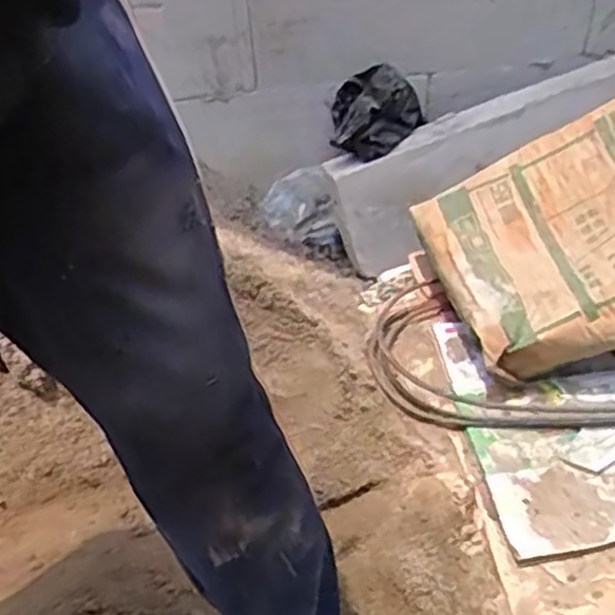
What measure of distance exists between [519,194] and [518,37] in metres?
0.376

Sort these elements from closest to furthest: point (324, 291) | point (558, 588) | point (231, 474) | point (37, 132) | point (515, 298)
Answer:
point (37, 132), point (231, 474), point (558, 588), point (515, 298), point (324, 291)

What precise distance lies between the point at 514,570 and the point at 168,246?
0.701 metres

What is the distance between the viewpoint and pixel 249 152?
1.461 meters

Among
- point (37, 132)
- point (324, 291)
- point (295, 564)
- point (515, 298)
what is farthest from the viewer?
point (324, 291)

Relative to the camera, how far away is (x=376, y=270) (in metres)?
1.368

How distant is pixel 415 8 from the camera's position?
1.344 metres

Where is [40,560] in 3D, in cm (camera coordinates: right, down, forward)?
(-34.4, 32.7, 97.9)

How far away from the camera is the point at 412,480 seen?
103.0 cm

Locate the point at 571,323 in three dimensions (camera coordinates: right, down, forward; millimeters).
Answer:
(375, 24, 1091)

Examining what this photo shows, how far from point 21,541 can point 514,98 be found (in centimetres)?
104.4

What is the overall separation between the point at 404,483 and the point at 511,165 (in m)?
0.563

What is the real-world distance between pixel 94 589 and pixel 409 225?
771 mm

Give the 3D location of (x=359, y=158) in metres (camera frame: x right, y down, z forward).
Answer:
(0.089, -0.243, 1.361)

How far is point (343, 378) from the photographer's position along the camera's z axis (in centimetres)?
113.1

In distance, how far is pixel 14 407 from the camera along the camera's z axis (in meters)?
1.058

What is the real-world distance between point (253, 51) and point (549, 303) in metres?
0.660

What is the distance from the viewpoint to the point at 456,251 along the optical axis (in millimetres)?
1199

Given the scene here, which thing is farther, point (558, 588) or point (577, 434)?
point (577, 434)

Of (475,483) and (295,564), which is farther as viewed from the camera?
(475,483)

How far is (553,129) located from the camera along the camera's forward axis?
4.260 ft

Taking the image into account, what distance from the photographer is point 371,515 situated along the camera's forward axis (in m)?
1.011
